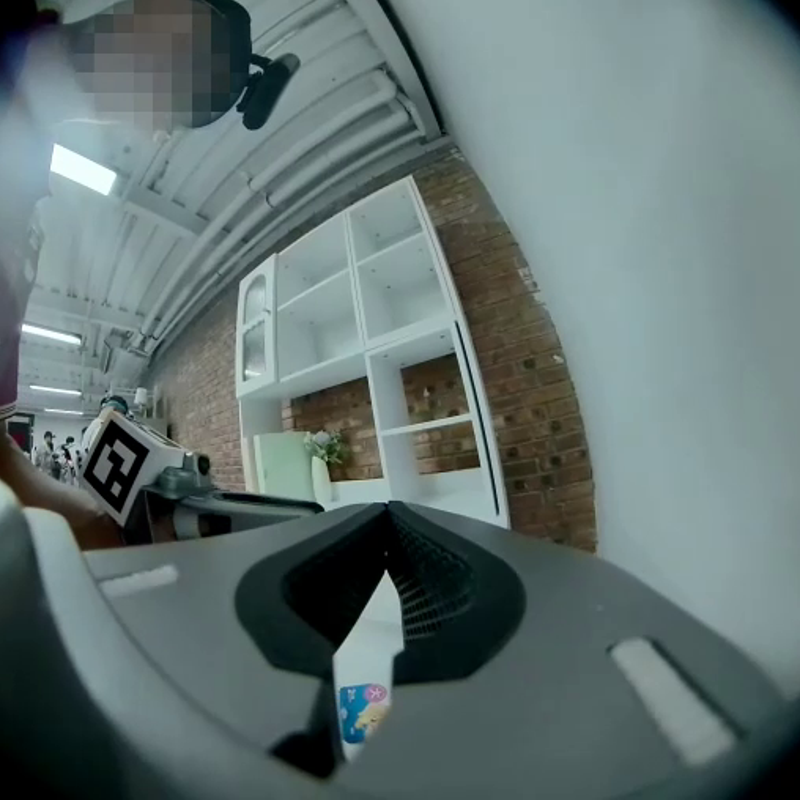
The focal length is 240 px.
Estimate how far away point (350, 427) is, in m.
1.078
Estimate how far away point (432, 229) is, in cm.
66.7
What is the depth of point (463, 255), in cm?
92.3
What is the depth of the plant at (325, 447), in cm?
102.0
